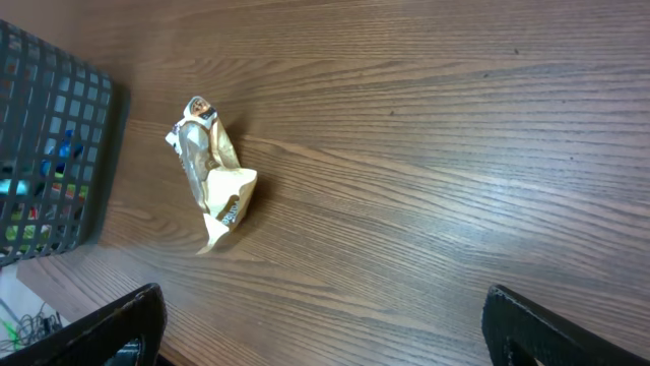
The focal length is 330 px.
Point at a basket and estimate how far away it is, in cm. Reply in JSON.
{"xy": [64, 103], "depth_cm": 54.6}
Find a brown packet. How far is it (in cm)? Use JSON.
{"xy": [221, 182], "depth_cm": 41.1}
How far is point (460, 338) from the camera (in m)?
0.326
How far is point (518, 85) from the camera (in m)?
0.331
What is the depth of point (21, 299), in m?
2.866
